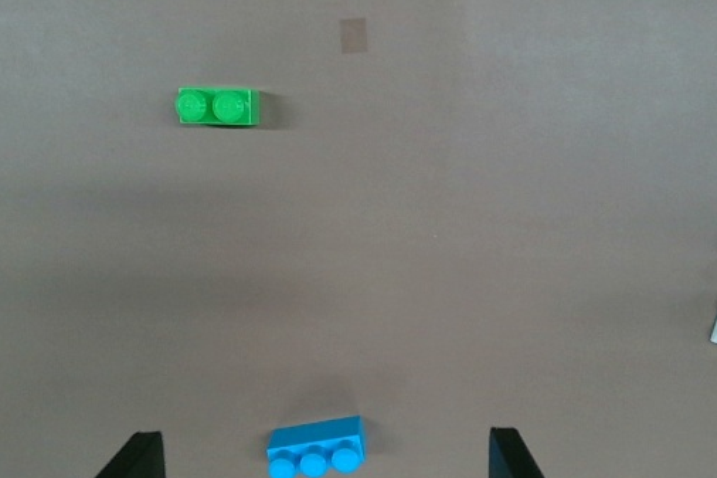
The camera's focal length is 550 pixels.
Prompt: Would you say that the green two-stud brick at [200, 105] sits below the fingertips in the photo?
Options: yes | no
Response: no

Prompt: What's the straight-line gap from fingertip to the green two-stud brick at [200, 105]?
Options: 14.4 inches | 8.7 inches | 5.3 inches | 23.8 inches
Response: 14.4 inches

